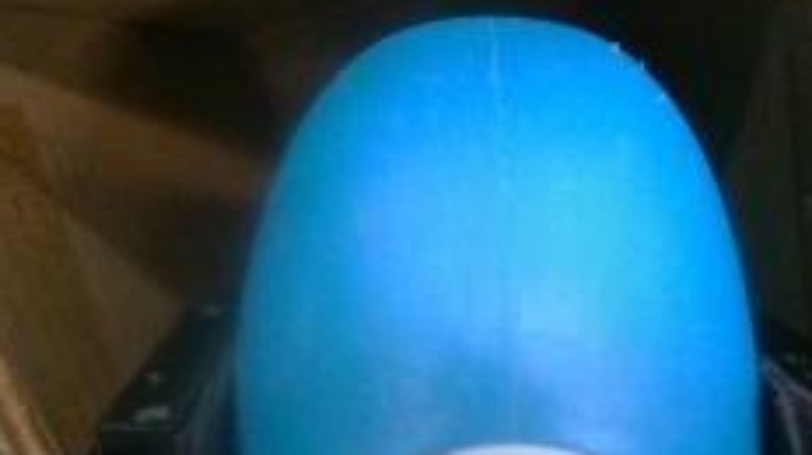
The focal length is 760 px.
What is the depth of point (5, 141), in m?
0.09
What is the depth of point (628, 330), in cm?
7.1
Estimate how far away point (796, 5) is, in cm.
8.6
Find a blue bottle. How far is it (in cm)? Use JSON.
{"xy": [495, 302], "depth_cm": 7.0}
